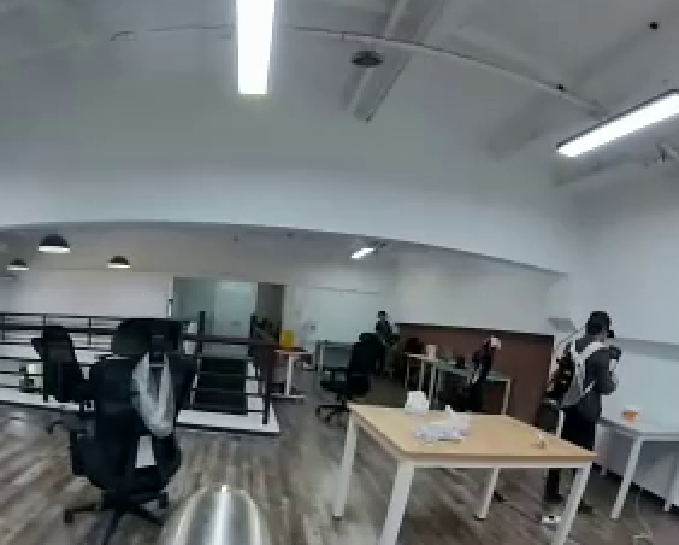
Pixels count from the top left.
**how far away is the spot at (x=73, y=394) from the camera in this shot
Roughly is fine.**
About 2.7 meters.

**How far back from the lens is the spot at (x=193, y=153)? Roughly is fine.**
About 3.6 meters.

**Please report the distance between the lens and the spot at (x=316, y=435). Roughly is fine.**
About 3.8 meters.

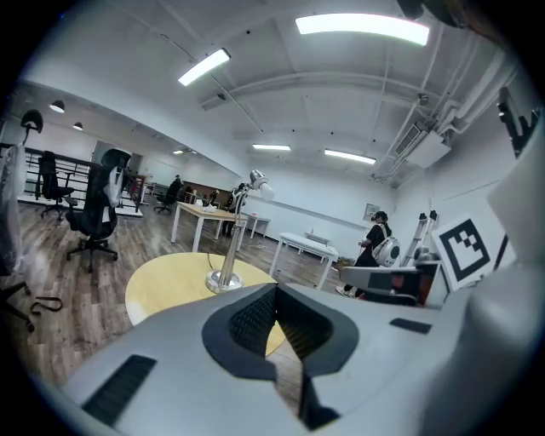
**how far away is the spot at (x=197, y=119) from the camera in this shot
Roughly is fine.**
About 2.8 meters.

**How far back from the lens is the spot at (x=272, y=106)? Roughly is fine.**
About 2.5 meters.

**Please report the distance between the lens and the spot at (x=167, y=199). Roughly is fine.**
About 3.6 meters.

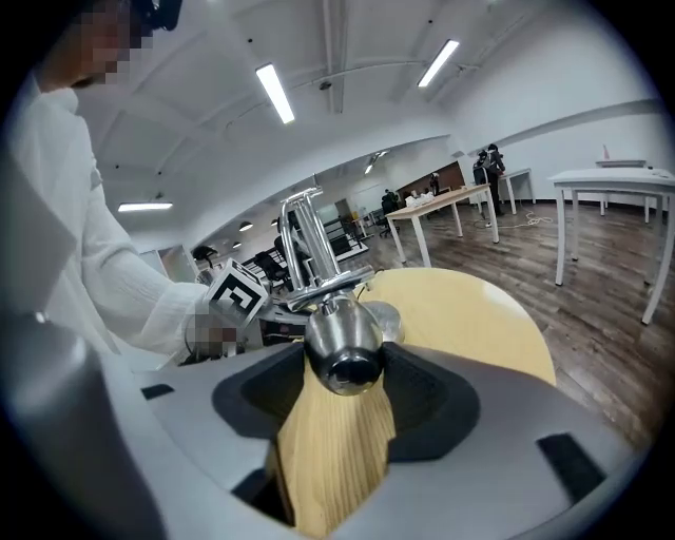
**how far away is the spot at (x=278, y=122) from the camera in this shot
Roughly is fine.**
About 2.8 meters.

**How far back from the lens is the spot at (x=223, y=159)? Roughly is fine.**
About 3.0 meters.

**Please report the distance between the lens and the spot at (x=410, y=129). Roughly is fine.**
About 3.0 meters.

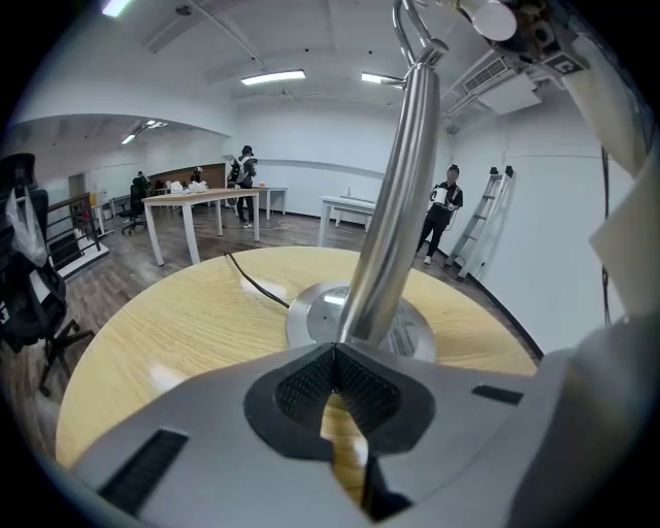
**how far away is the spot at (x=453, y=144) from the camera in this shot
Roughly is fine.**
About 2.7 meters.

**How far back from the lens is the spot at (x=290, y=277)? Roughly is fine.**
About 0.3 meters.

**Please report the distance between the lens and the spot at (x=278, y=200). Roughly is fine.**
About 4.0 meters.

